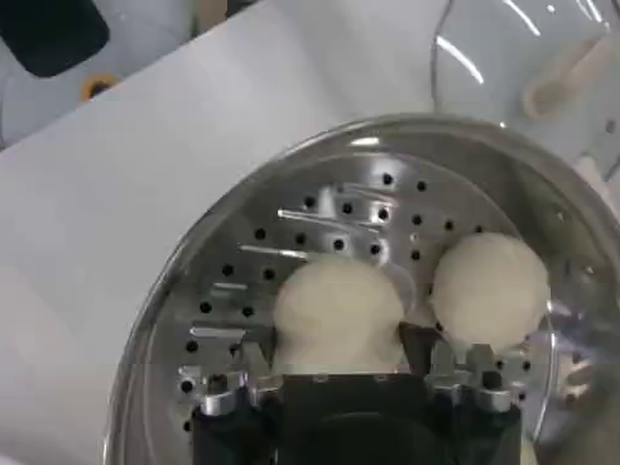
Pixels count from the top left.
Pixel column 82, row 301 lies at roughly 35.5 centimeters from the camera.
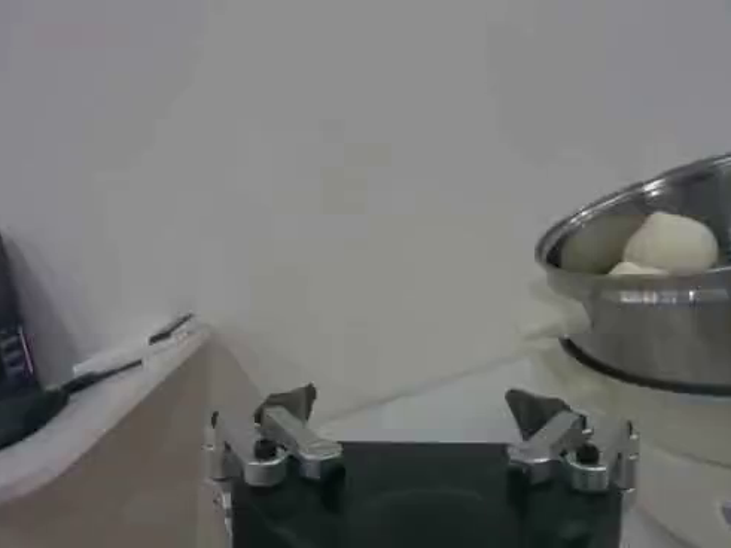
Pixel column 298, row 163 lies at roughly 69.0 centimeters from the camera.
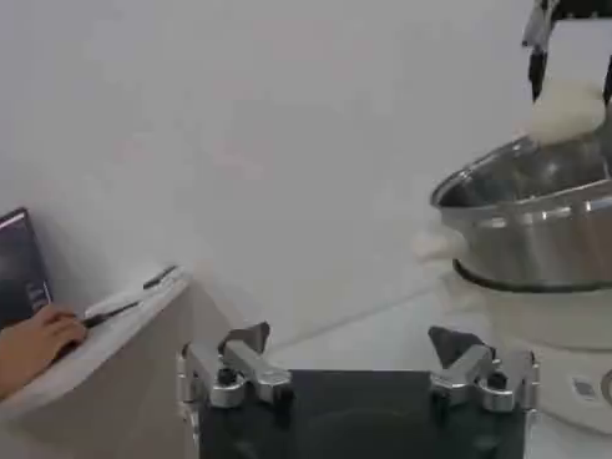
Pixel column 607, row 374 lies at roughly 29.8 centimeters from the camera.
